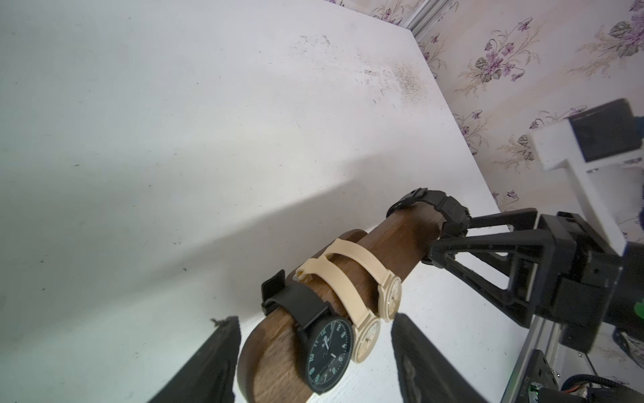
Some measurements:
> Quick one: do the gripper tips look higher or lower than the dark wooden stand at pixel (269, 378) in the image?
The gripper tips are higher in the image.
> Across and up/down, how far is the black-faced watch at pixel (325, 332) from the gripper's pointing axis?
The gripper should go 0.4cm right and 3.9cm down.
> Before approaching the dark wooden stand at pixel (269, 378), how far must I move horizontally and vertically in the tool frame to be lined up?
The gripper should go 2.7cm left and 5.1cm down.
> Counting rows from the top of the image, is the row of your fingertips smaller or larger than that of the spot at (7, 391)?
The row number is smaller for the fingertips.
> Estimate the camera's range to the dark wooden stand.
I'd say 12.5cm.
